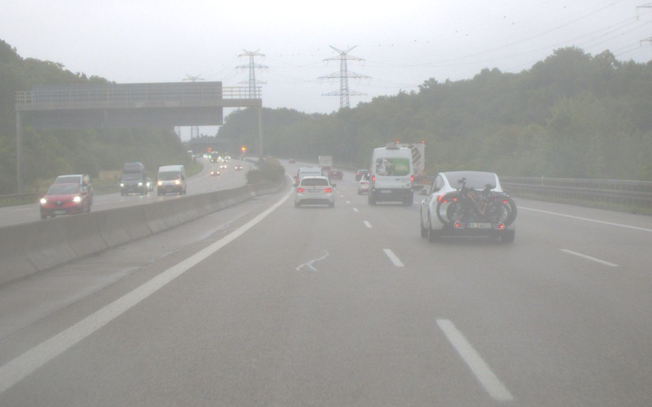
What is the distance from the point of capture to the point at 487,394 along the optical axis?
11.1 meters

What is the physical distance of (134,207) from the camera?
118ft

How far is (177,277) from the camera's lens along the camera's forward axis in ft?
77.6

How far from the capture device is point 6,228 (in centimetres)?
2263

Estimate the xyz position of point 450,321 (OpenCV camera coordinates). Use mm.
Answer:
(1284, 1214, 16614)

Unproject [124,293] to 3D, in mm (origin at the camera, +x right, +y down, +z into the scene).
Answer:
(-2550, 1131, 20283)

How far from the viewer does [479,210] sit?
33397mm

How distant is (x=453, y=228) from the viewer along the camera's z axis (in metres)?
34.0

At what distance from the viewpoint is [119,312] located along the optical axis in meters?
17.7

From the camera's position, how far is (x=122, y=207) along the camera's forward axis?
34.6 metres

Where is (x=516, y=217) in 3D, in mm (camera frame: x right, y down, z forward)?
(4025, 288, 33747)

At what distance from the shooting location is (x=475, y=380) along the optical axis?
1183cm
